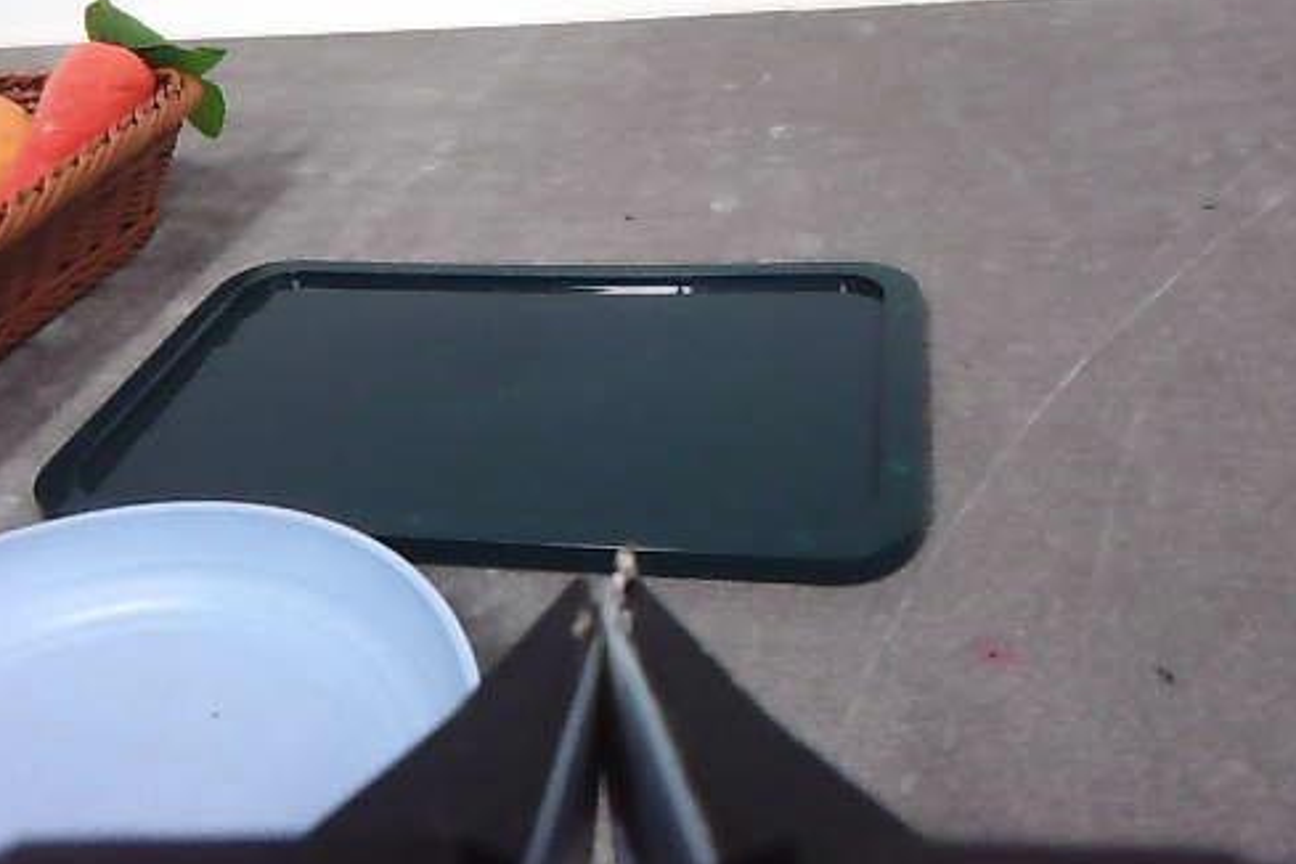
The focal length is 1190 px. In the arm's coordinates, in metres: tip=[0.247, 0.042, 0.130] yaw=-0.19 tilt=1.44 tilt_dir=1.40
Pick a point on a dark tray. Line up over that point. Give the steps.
Dark tray: pixel (534, 412)
Spot straight below the gripper: below the image
Error right in the image ≈ -0.030 m
Error up in the image ≈ 0.226 m
Image right, in the arm's axes = (cos(yaw), sin(yaw)) = (cos(-0.19), sin(-0.19)) = (0.982, -0.189)
Image up, in the arm's axes = (-sin(yaw), cos(yaw)) = (0.189, 0.982)
Move = error right * image right + error up * image up = -0.030 * (0.982, -0.189) + 0.226 * (0.189, 0.982) = (0.013, 0.228) m
Target = tip + move = (0.247, 0.042) + (0.013, 0.228) = (0.260, 0.270) m
Distance to move = sqrt(0.013^2 + 0.228^2) = 0.228 m
Lined up to begin with (within 0.02 m)? 0.228 >= 0.02, so no
